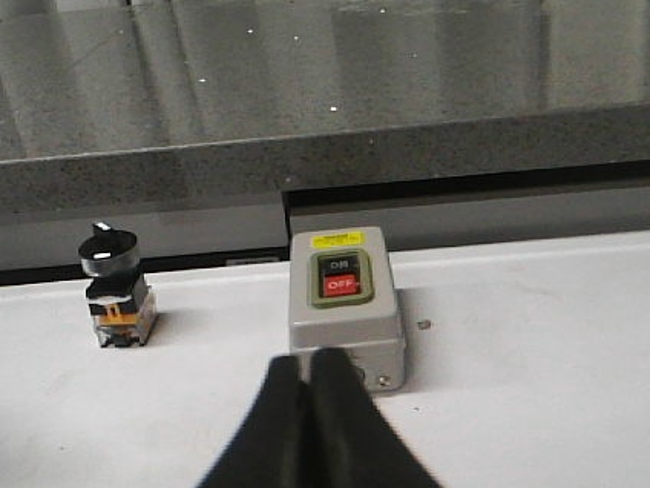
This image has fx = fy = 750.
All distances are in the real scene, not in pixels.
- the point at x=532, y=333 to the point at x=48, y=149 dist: 34 centimeters
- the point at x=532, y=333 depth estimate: 44 centimeters
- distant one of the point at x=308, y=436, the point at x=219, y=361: The point at x=219, y=361
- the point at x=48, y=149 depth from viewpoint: 52 centimeters
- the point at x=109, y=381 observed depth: 44 centimeters
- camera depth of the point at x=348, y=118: 52 centimeters
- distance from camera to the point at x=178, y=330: 48 centimeters
